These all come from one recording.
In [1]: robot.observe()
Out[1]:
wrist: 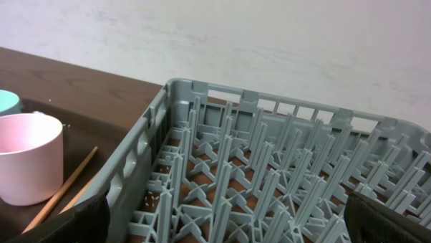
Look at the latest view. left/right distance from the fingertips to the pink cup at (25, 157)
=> 19.6 cm to the left.
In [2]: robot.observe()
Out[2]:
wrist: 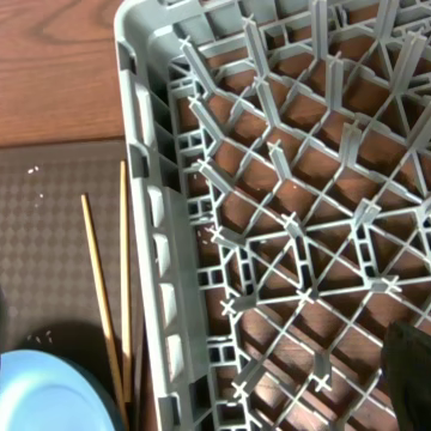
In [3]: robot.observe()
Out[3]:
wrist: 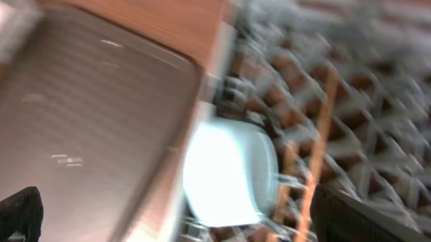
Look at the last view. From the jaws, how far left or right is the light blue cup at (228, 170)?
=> 4.7 cm to the right.
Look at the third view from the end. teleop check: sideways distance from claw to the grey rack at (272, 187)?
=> 5.1 cm to the right.
